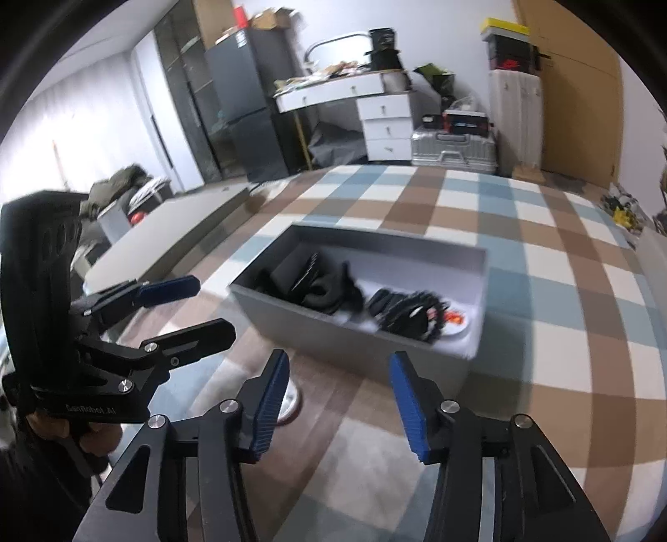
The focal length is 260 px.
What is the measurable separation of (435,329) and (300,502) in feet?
0.503

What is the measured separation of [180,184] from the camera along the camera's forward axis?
2602 mm

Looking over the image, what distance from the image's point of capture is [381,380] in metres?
0.175

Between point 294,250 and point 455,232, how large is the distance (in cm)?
19.7

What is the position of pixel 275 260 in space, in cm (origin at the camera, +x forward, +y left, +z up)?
(23.9, 6.3, 2.8)

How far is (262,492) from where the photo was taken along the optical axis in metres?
0.129

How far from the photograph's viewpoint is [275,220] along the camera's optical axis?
0.411 m

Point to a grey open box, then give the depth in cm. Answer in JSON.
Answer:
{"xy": [455, 254], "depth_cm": 18.3}

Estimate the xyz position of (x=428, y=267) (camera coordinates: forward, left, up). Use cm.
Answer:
(20.5, -7.3, 1.9)

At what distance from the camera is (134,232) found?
0.502 metres

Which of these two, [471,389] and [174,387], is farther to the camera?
[174,387]

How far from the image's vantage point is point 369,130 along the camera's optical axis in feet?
4.806

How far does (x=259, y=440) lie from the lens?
67 mm

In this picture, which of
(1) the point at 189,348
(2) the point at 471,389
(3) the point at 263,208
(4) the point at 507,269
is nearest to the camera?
(1) the point at 189,348

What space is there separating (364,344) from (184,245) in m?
0.353

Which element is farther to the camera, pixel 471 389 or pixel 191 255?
pixel 191 255

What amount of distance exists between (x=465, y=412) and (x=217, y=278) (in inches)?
13.04

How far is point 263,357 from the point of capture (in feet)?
0.705
